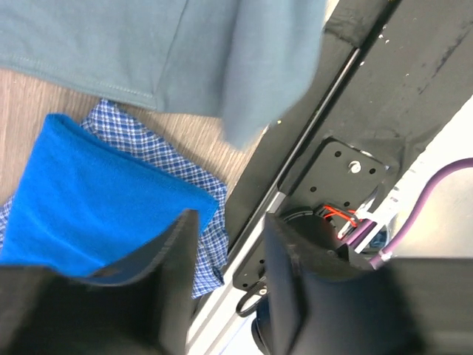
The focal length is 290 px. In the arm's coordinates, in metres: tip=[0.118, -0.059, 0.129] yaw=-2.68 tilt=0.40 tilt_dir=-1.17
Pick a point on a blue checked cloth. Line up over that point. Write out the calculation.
Blue checked cloth: pixel (117, 129)
Going straight down, the gripper lands at: (228, 138)
Gap right in the image ≈ -0.087 m
Gap up in the image ≈ 0.015 m
Image right, in the arm's axes = (cos(yaw), sin(yaw)) = (cos(-2.68), sin(-2.68)) = (-0.895, -0.445)
Image up, in the arm's axes = (-sin(yaw), cos(yaw)) = (0.445, -0.895)
Move = gap right · image right + gap up · image up = -0.087 · (-0.895, -0.445) + 0.015 · (0.445, -0.895) = (0.085, 0.025) m
Target = tip + move = (0.118, -0.059) + (0.085, 0.025) = (0.203, -0.034) m
Distance to move = √(0.085² + 0.025²) = 0.089 m
Lined up before the move (within 0.02 m)? 0.089 ≥ 0.02, so no
